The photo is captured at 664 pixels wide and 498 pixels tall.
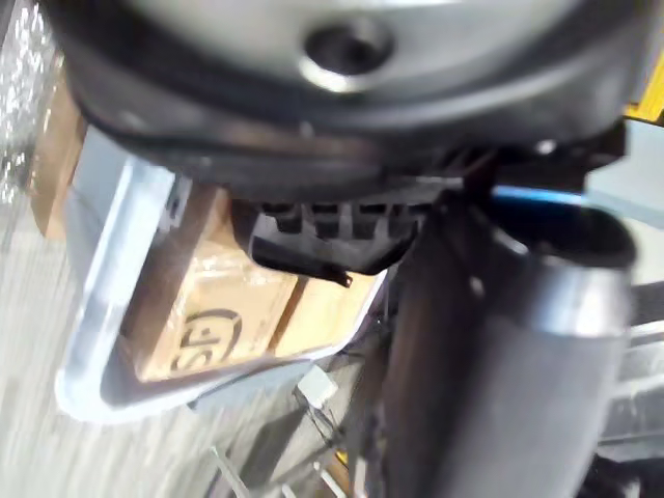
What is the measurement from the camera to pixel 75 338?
252 mm

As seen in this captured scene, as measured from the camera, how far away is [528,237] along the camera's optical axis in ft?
0.14

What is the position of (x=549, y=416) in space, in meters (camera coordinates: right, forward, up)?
(0.030, 0.045, -0.022)

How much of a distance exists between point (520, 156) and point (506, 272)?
2.0 centimetres

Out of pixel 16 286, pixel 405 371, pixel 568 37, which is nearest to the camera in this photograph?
pixel 568 37

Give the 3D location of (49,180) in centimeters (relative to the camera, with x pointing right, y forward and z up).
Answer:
(-46.2, 47.9, 13.6)

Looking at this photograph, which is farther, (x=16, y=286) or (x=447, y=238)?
(x=16, y=286)

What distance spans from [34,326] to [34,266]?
176mm

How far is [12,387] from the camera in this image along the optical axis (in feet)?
2.57

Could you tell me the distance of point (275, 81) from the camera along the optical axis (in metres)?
0.04

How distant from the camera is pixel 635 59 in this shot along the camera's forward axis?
40 mm

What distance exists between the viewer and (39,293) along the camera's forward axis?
716mm

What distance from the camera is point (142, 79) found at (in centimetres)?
4.3

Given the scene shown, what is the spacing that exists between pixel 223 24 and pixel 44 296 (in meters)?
0.98

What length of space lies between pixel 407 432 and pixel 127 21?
78 millimetres

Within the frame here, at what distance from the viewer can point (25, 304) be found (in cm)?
70.6

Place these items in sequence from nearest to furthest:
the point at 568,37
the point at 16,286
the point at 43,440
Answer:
the point at 568,37
the point at 16,286
the point at 43,440

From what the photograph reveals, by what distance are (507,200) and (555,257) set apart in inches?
0.44

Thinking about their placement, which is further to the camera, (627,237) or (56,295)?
(56,295)

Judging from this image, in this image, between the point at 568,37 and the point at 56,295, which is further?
the point at 56,295

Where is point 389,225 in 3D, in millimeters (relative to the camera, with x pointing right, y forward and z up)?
(14, 99, 13)

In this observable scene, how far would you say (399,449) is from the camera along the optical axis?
6.3 cm
